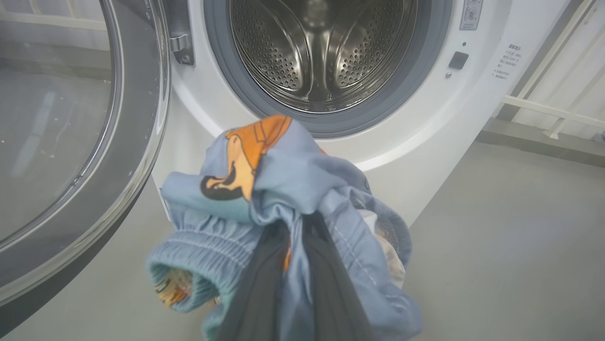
Q1. Quick one: depth of point [557, 125]? Give it in centimeters.
A1. Depth: 125.5 cm.

Q2. Depth to point [549, 102], please. Give it in centimeters.
A2. It's about 120.0 cm away.

Q3. What's the camera depth reading for point [520, 46]? Give it in centimeters.
A3. Looks like 30.3 cm.

